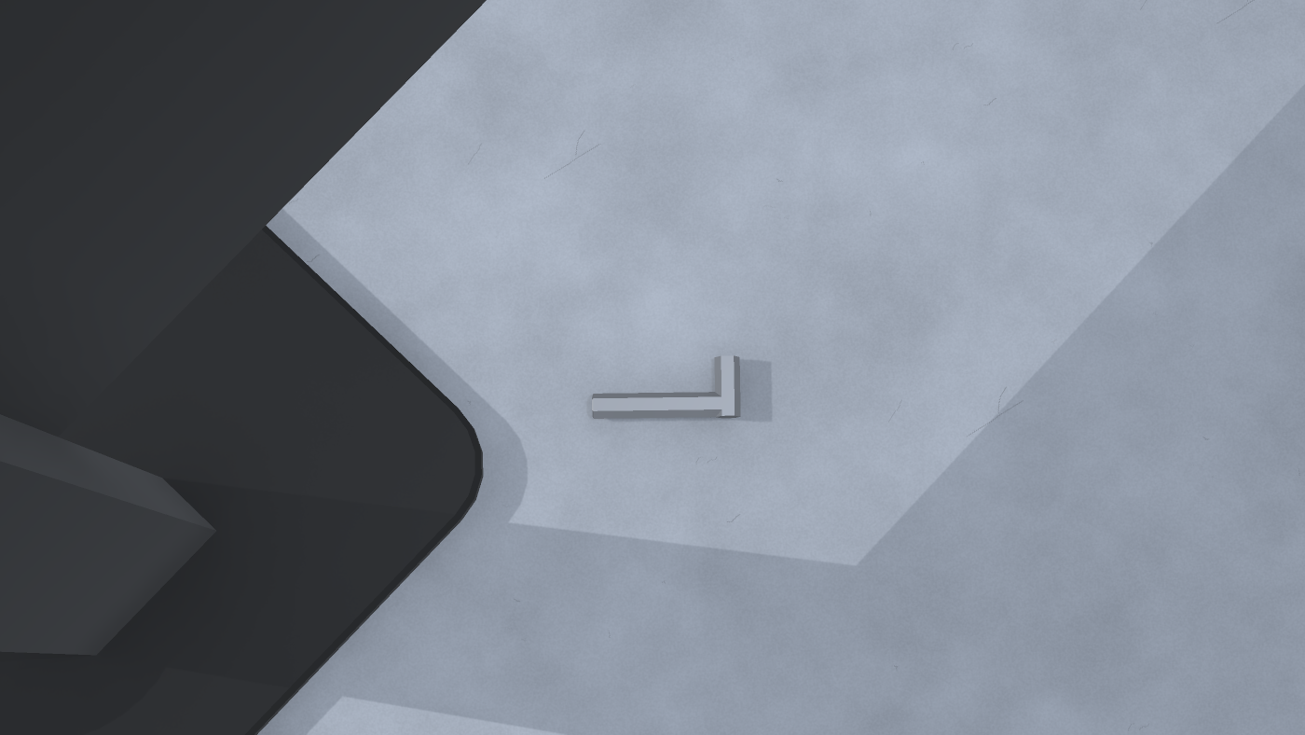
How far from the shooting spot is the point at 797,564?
0.760 metres

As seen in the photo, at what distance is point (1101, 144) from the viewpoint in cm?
77.8

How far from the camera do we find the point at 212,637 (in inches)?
29.47

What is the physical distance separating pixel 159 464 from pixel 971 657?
27.1cm

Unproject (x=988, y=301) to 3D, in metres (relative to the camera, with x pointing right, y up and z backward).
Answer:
(0.111, 0.022, -0.771)

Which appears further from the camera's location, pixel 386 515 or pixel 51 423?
pixel 386 515

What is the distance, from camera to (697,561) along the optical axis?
0.761m

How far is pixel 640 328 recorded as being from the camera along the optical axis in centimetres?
77.1

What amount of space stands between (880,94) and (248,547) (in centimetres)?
25.7

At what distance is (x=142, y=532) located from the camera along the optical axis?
0.669 meters

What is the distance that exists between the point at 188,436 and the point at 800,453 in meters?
0.200

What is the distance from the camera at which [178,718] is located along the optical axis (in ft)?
2.445

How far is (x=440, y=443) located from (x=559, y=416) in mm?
41

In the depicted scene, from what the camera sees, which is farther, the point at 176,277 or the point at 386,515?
the point at 386,515

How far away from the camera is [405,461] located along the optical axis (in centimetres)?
75.6

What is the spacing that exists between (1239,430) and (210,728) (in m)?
0.348

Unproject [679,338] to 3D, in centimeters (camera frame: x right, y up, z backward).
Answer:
(0.9, 1.0, -77.0)

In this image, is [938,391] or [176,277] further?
[938,391]

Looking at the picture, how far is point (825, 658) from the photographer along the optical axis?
756mm

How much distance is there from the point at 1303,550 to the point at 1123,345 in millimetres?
88

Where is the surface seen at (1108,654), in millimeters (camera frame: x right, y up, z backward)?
(148, -93, -756)
